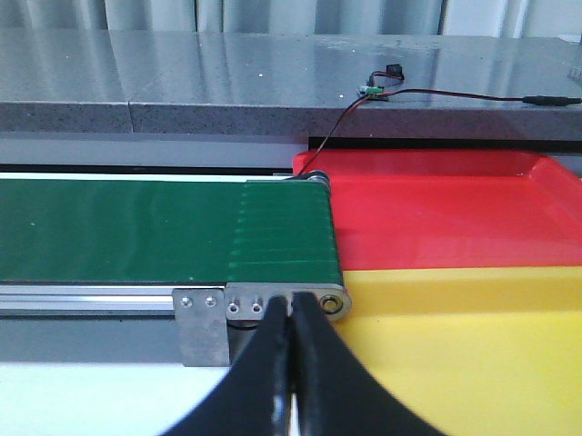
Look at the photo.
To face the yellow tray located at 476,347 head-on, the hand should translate 13 centimeters right and 14 centimeters down.
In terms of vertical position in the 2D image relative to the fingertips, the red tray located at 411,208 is further up.
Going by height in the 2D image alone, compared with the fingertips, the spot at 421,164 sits higher.
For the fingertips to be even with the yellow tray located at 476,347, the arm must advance 18 centimeters.
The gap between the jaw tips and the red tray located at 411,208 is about 43 centimeters.
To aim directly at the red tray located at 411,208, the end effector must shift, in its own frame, down.
